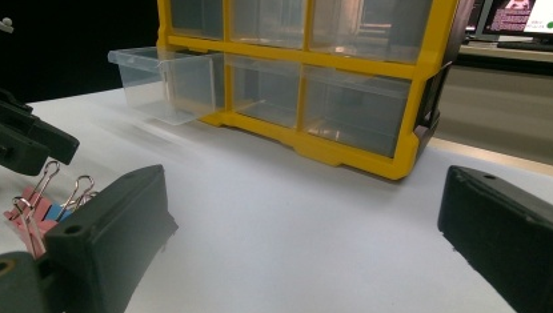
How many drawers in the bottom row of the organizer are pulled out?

Just one

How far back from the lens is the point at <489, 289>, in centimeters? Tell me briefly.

18.7 centimeters, roughly.

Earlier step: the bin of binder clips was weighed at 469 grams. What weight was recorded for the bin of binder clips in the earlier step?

The bin of binder clips weighed 469 grams.

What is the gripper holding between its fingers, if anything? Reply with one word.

Nothing

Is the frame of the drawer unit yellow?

Yes, it is

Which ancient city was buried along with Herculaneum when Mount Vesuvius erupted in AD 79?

Pompeii

